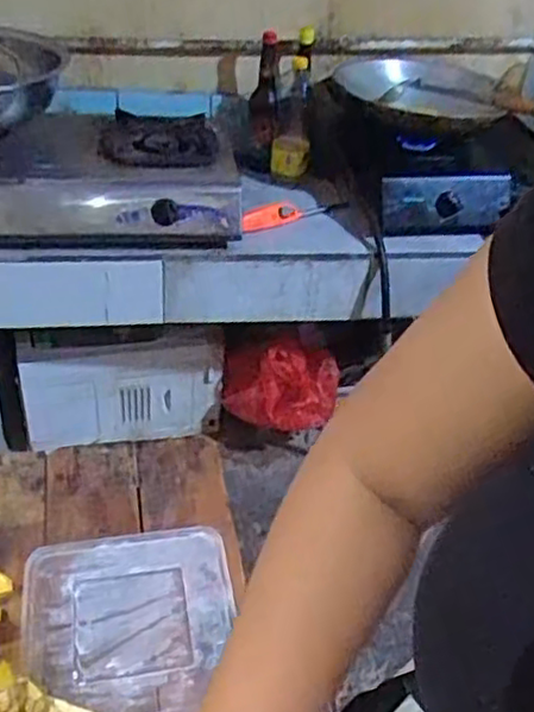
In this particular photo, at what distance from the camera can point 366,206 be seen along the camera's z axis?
5.243ft

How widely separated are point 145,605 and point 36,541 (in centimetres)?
12.5

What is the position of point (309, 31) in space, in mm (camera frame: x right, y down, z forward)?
(95, -715, 1662)

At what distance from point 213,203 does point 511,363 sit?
1.166 meters

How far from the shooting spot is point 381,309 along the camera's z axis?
1525mm

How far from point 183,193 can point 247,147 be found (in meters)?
0.350

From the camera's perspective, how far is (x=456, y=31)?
5.594 feet

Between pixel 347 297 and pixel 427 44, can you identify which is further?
pixel 427 44

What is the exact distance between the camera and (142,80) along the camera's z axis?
166.8cm

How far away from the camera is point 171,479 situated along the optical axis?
0.739 meters

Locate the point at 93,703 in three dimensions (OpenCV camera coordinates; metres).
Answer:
(-0.130, 0.261, 0.549)

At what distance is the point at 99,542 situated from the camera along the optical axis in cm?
65.7

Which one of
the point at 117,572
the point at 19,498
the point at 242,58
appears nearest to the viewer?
the point at 117,572

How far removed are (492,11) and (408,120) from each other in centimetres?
36.1

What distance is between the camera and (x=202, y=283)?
55.73 inches

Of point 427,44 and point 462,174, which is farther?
point 427,44

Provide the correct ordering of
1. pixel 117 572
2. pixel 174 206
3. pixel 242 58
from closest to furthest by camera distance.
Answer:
pixel 117 572
pixel 174 206
pixel 242 58

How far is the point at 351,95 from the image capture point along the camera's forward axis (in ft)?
5.436

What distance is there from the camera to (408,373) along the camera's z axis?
0.343m

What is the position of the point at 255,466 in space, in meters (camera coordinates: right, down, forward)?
(-0.029, 0.271, 1.796)

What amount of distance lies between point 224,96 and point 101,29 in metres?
0.327

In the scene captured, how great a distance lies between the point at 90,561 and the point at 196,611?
0.105m
